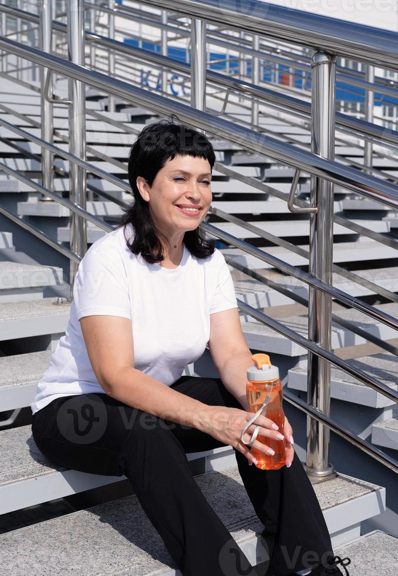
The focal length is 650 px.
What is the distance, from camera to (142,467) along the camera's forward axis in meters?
1.24

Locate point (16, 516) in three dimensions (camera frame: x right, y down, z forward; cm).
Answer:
(-59, 73, 210)

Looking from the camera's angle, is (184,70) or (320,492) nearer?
(320,492)

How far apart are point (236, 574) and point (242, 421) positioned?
269mm

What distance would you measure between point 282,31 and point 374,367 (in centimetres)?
115

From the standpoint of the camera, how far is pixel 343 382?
1949 mm

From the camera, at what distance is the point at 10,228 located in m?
2.68

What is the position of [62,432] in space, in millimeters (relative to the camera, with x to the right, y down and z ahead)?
(-295, 313, 1407)

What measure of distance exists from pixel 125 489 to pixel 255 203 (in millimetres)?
2050

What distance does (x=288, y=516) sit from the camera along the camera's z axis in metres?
1.30

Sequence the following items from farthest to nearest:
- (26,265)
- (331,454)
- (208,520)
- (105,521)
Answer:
(26,265) > (331,454) > (105,521) > (208,520)

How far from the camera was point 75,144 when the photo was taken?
218 cm

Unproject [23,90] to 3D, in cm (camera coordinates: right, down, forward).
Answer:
(-136, -153, 506)

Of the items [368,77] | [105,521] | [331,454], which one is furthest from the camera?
[368,77]

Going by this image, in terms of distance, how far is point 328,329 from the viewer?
159 centimetres

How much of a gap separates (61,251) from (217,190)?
1557 mm

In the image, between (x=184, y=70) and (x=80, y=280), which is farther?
(x=184, y=70)

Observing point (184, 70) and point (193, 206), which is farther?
point (184, 70)

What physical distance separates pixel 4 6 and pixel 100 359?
219 cm

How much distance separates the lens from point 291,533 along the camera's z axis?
4.24 feet

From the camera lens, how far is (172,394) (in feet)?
4.29

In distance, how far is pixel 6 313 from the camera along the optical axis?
2025 mm

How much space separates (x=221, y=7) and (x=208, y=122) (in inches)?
10.4
